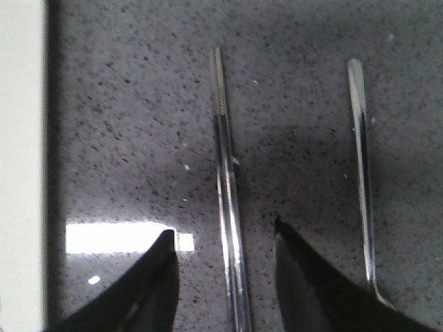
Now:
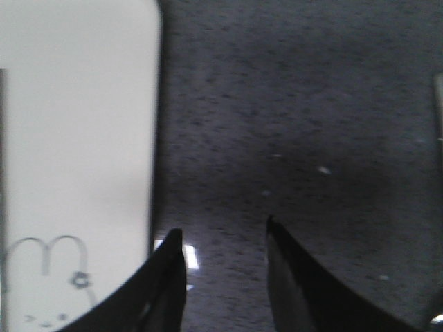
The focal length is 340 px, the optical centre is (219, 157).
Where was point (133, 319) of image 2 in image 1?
on the gripper
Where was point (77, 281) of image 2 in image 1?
out of view
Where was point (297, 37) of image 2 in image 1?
[201, 17]
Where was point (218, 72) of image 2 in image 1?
[117, 55]
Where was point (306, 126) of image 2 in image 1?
[212, 111]
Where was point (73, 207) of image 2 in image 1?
out of view
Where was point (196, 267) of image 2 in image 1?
[102, 258]
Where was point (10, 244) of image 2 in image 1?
out of view
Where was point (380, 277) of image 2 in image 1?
hidden
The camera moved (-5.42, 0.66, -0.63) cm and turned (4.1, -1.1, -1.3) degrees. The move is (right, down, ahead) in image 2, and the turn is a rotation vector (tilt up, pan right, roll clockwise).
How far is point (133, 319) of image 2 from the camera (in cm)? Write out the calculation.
In image 1: it moves with the camera, so can't triangulate
Depth by eye ≈ 6.5 cm
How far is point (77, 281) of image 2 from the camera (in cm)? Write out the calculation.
In image 1: out of view, so can't triangulate
Depth by eye ≈ 20.6 cm
